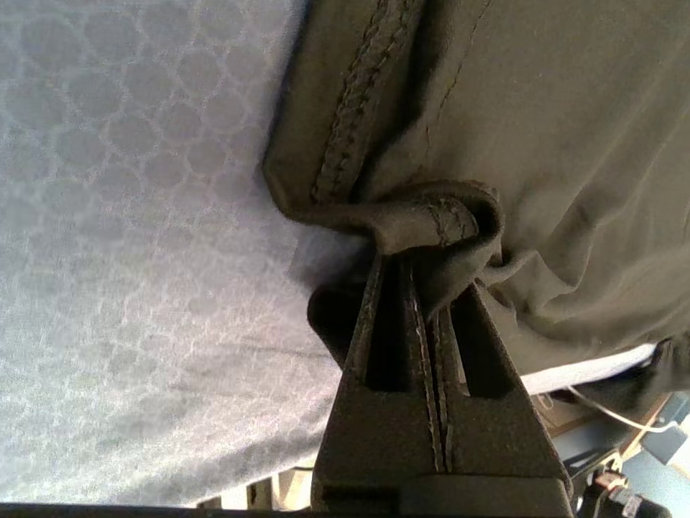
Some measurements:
Q: Estimate depth: the spot at <461, 278>.
A: About 10.9 centimeters.
Q: Can you estimate how far the spot at <453, 306> is from the spot at <446, 65>?
A: About 5.6 centimeters.
Q: Which is the closer of the two, the spot at <51, 65> or the spot at <446, 65>?
A: The spot at <51, 65>.
Q: Find the depth of the spot at <453, 306>.
A: About 10.7 centimeters.
